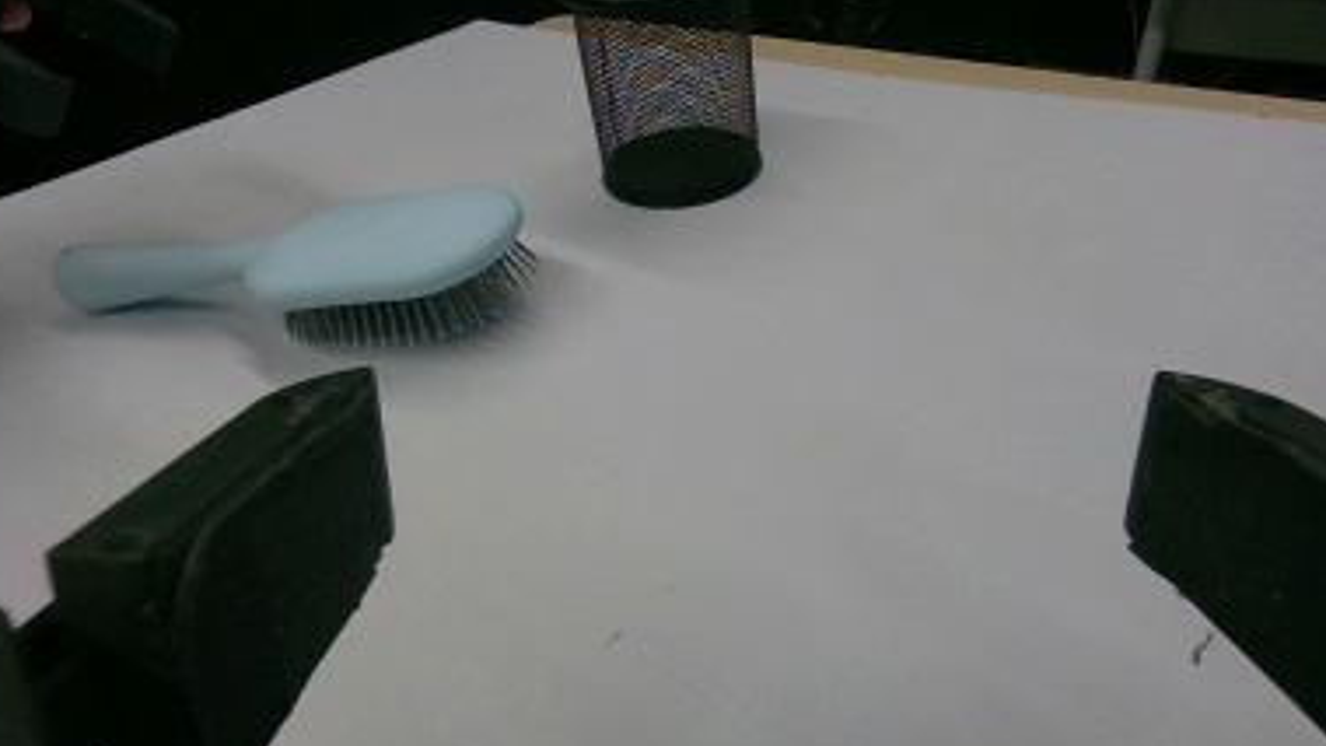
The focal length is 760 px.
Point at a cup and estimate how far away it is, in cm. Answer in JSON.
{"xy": [659, 1], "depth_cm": 30.6}
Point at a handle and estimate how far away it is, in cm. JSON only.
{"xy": [110, 274], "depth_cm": 33.4}
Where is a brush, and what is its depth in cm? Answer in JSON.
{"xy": [397, 267], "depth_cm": 27.1}
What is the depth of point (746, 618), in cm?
19.3
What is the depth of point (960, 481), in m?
0.219
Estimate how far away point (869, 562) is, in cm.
20.2
